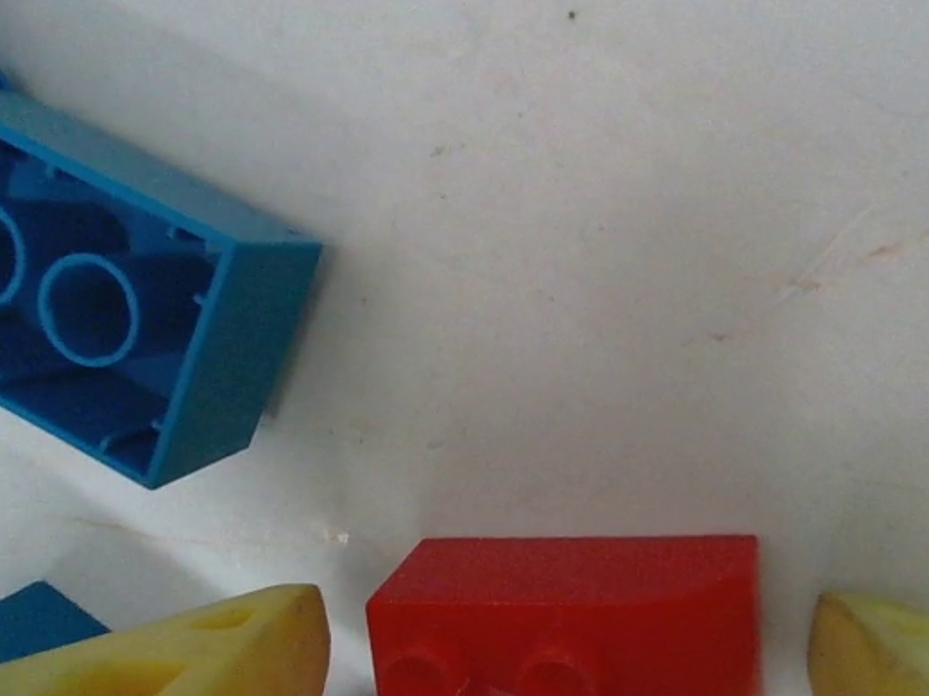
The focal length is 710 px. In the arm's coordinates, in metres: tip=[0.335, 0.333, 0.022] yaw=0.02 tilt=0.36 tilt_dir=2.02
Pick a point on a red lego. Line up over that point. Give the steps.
Red lego: at (570, 659)
Spot straight below the gripper: (572, 621)
Offset right in the image ≈ 0.002 m
Offset up in the image ≈ 0.003 m
Image right, in the arm's axes = (cos(yaw), sin(yaw)) = (cos(0.02), sin(0.02)) = (1.000, 0.020)
Image up, in the arm's axes = (-sin(yaw), cos(yaw)) = (-0.020, 1.000)
Move = offset right * image right + offset up * image up = 0.002 * (1.000, 0.020) + 0.003 * (-0.020, 1.000) = (0.002, 0.003) m
New position = tip + move = (0.335, 0.333) + (0.002, 0.003) = (0.337, 0.336) m
Length of the move = sqrt(0.002^2 + 0.003^2) = 0.004 m
Lined up already (within 0.02 m)? 0.004 < 0.02, so yes
